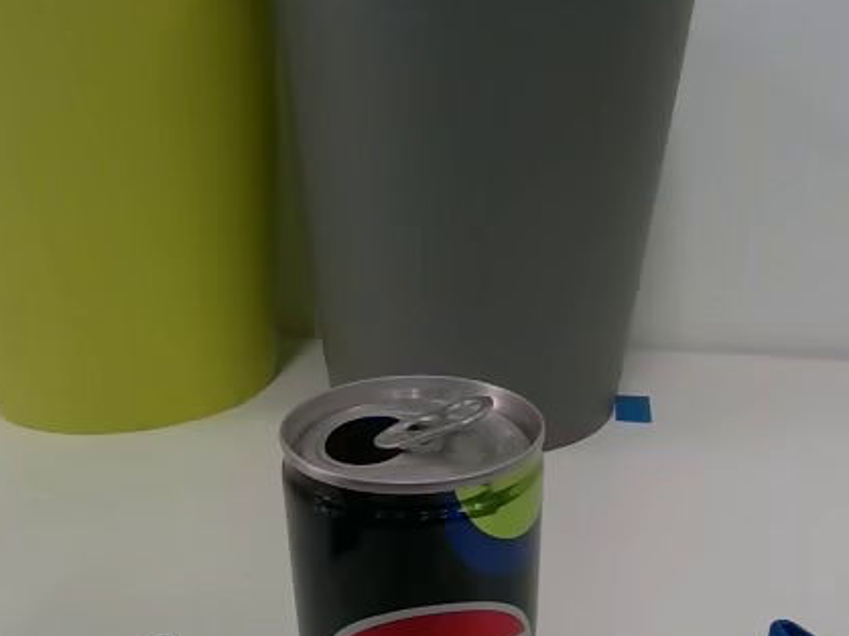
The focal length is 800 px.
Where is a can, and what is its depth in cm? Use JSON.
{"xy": [415, 539], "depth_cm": 13.9}
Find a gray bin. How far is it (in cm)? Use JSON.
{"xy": [482, 129], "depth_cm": 31.0}
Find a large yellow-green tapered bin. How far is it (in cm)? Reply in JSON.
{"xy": [133, 106], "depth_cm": 34.3}
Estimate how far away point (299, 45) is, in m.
0.325
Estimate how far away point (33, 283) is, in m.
0.366
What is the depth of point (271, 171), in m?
0.425
